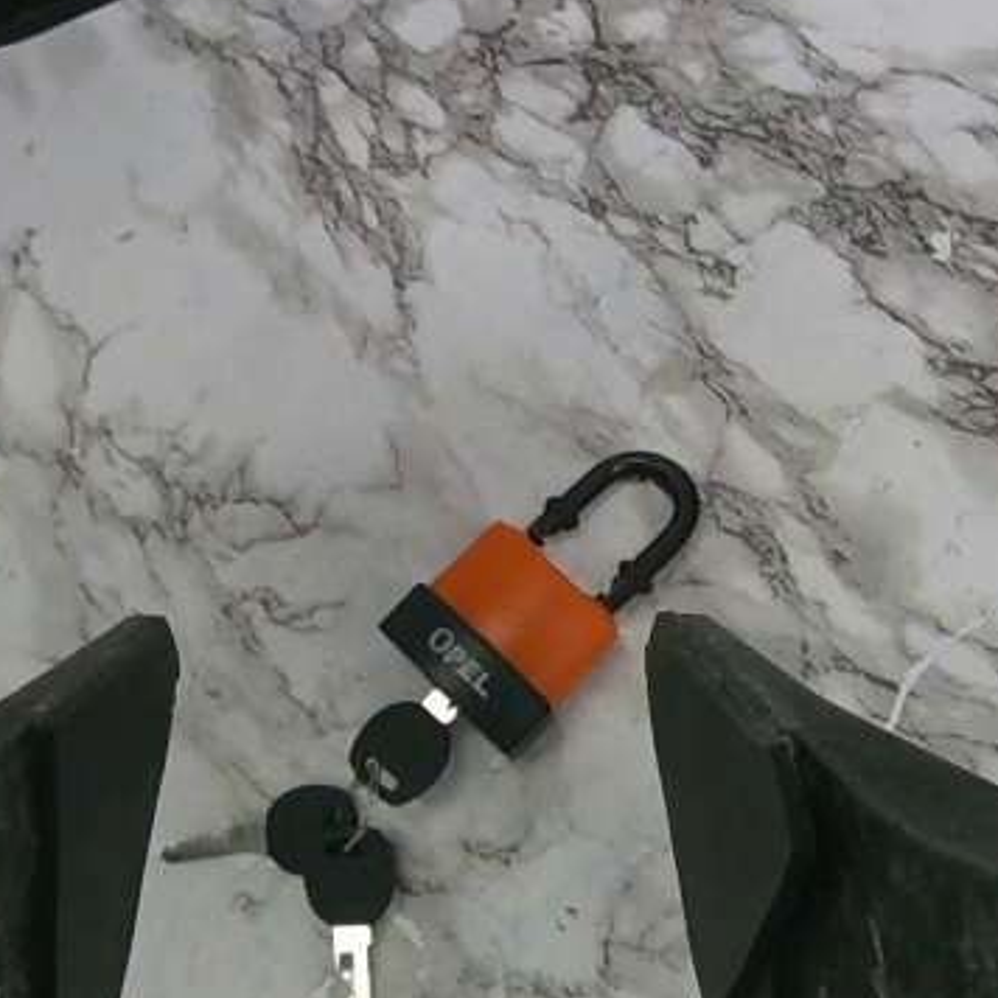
[INFO] the black shackle offset left or right of the fingertips: right 5.3 cm
[INFO] the orange padlock offset left or right of the fingertips: right 1.8 cm
[INFO] the black-headed key at pixel (x=309, y=822) offset left or right of the fingertips: left 3.1 cm
[INFO] forward reach from the fingertips to the black-headed key at pixel (x=309, y=822): 3.3 cm
